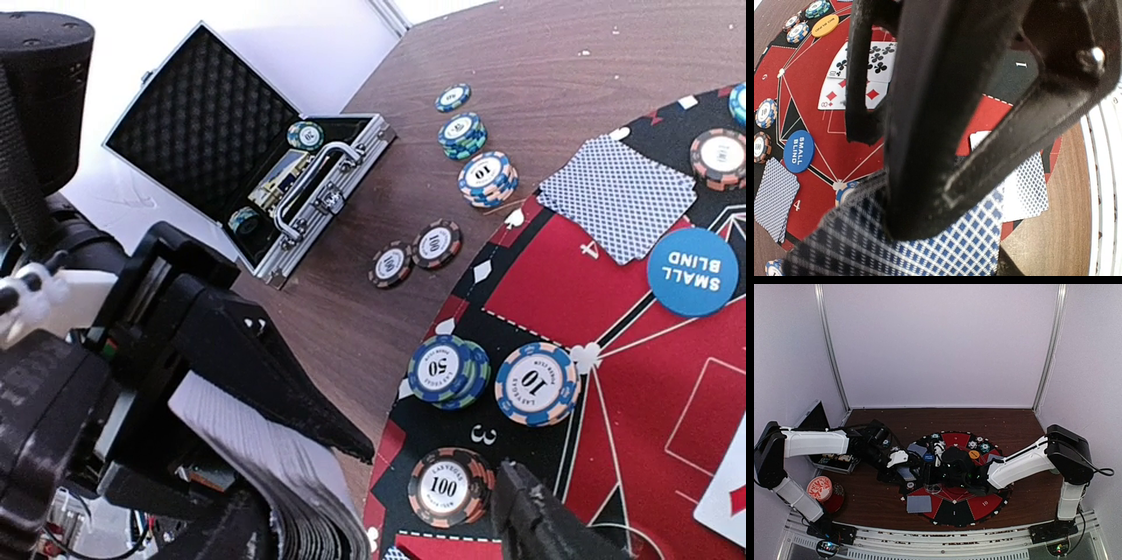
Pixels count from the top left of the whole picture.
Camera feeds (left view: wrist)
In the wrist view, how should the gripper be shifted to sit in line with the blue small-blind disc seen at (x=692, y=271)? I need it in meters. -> right by 0.148; up by 0.030
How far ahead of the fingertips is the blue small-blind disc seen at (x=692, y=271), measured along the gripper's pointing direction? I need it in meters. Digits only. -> 0.075
